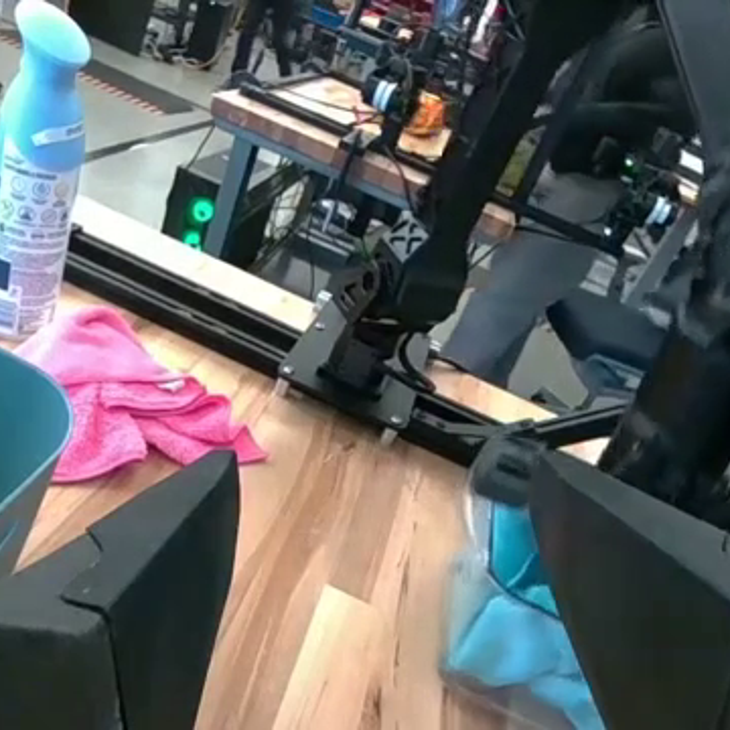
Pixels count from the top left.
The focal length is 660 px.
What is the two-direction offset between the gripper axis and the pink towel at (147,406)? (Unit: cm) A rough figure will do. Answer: 15 to the left, 14 down
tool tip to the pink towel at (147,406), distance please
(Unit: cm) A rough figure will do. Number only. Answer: 41
